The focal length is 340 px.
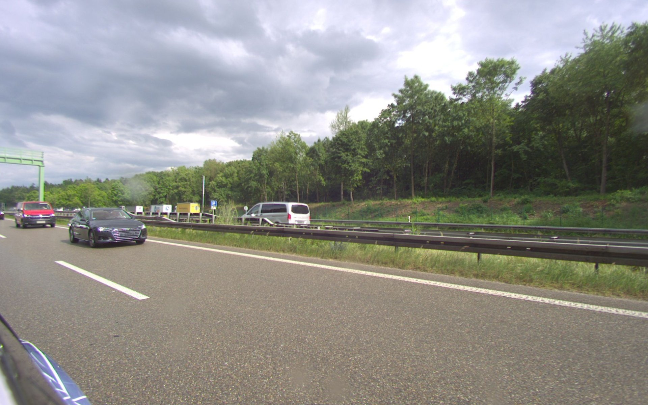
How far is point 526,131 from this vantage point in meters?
43.0

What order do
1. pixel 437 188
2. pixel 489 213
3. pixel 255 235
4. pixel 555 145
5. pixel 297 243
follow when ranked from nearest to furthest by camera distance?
1. pixel 297 243
2. pixel 255 235
3. pixel 489 213
4. pixel 555 145
5. pixel 437 188

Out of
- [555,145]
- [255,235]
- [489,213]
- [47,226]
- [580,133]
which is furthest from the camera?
[555,145]

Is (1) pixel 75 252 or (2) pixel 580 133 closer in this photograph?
(1) pixel 75 252

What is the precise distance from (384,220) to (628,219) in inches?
841

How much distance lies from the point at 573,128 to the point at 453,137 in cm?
1555

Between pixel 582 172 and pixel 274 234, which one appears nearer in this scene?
pixel 274 234

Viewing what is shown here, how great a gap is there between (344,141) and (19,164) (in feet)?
136

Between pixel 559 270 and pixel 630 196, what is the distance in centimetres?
2875

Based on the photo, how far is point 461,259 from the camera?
7391 mm

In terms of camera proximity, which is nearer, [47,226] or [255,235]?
[255,235]

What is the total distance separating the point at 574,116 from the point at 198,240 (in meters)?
44.3

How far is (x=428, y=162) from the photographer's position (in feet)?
160

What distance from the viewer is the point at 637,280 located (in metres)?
5.27

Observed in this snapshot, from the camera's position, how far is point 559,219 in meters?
27.3

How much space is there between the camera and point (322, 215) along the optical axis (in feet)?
55.9

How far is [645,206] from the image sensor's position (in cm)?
2526

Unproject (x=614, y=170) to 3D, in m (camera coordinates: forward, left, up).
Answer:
(37.93, -33.31, 3.33)

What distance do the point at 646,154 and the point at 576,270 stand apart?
38.0m

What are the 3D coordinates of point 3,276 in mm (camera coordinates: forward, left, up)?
(7456, 6995, -1609)

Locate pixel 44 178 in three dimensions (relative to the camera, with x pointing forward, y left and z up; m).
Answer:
(43.86, 35.81, 2.97)

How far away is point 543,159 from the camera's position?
48.0 meters

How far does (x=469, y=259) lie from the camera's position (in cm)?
722
